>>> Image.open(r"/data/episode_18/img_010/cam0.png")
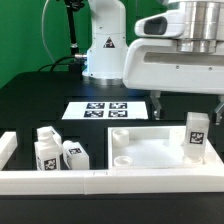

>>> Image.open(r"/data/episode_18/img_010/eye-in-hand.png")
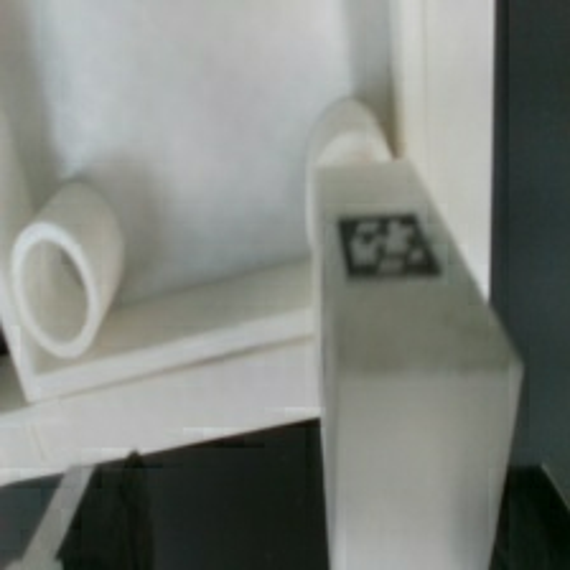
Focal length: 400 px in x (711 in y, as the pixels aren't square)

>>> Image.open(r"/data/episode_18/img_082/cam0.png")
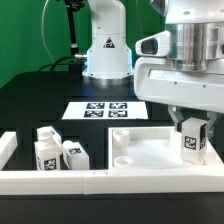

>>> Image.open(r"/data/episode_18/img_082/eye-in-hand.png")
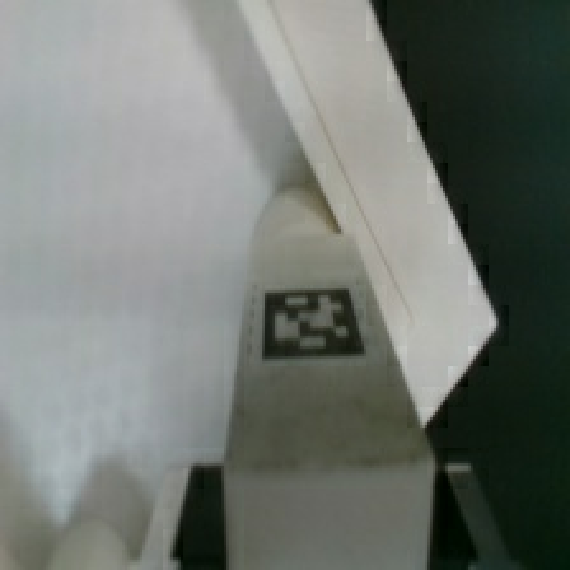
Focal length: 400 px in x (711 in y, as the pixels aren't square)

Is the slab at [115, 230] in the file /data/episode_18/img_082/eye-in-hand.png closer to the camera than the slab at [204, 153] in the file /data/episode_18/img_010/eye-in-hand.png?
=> Yep
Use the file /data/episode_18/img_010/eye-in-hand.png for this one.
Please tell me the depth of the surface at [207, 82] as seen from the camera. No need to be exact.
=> 16 centimeters
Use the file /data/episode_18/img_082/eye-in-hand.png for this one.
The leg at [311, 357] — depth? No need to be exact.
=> 8 centimeters
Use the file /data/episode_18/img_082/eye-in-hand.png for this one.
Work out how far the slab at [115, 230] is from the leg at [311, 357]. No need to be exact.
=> 10 centimeters
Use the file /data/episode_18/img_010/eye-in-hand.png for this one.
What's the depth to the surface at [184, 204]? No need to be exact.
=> 18 centimeters
